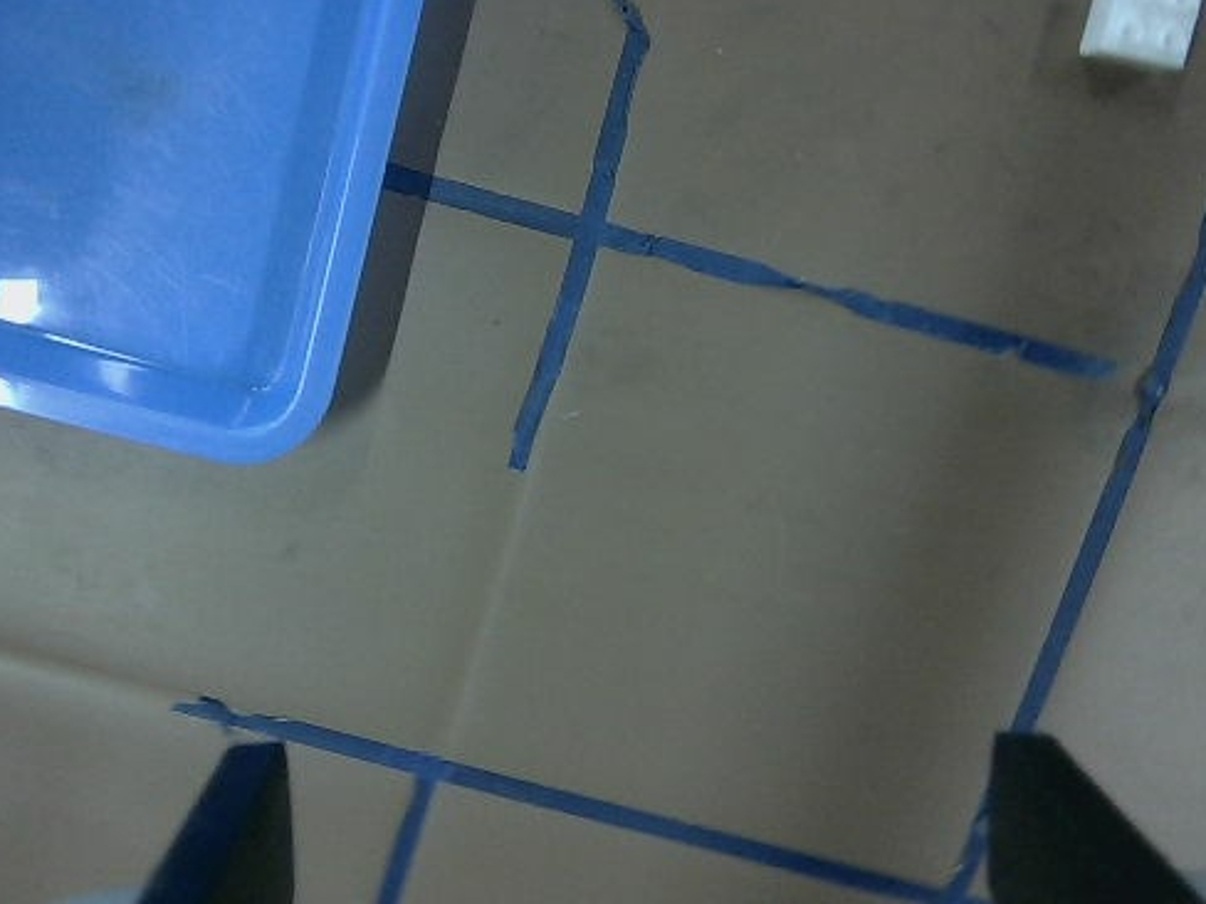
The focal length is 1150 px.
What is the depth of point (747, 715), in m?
0.49
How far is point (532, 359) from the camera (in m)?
0.46
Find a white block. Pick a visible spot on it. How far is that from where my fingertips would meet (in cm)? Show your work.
Where the fingertips would meet: pixel (633, 764), depth ≈ 16.0 cm
White block: pixel (1145, 11), depth ≈ 41.8 cm
Ahead = object depth − fingertip depth = 41.8 − 16.0 = 25.8 cm
Right of the fingertips ≈ 20.6 cm
Down from the fingertips ≈ -18.2 cm
Distance = √(ahead² + right² + down²) = √(25.8² + 20.6² + (-18.2)²) = 37.7 cm
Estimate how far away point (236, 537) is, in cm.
48.0
